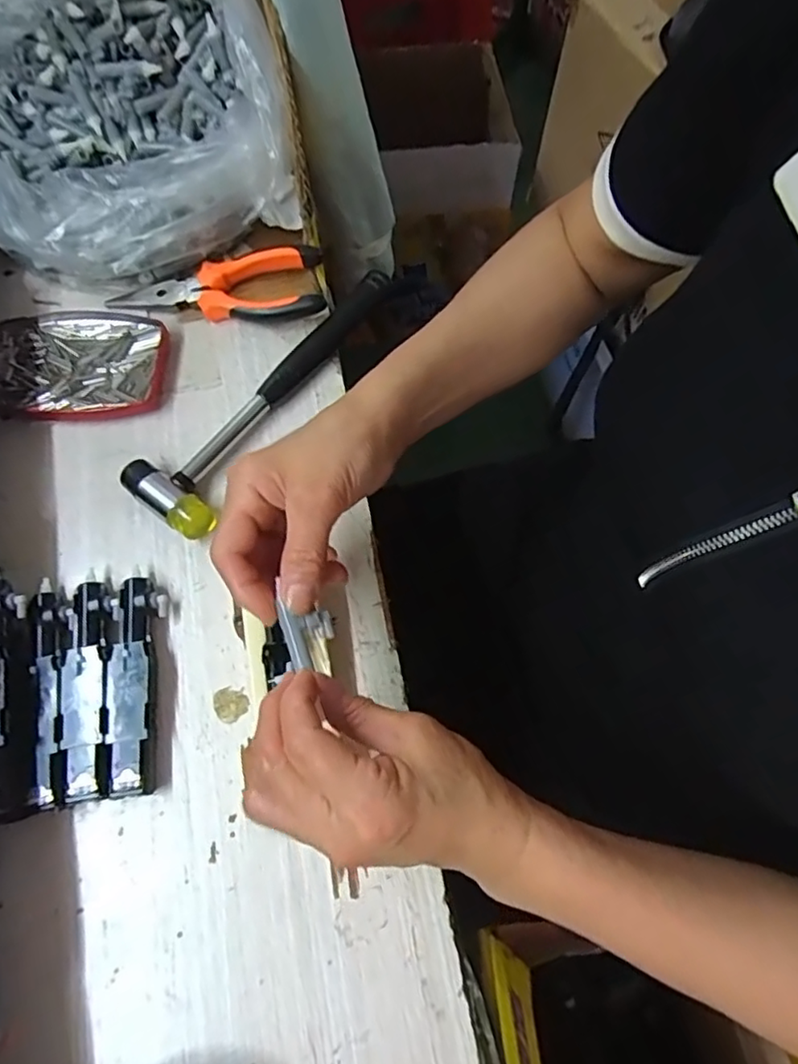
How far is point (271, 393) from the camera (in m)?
0.40
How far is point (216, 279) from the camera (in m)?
0.42
